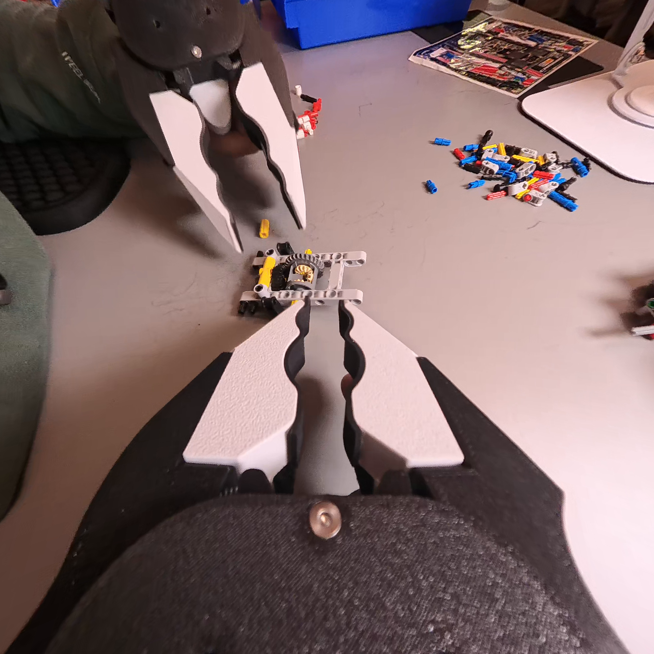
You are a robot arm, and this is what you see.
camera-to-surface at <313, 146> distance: 29.6 cm
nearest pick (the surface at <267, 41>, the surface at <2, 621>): the surface at <2, 621>
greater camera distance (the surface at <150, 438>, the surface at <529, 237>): the surface at <529, 237>
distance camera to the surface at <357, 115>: 31.9 cm
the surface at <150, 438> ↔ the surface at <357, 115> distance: 38.0 cm
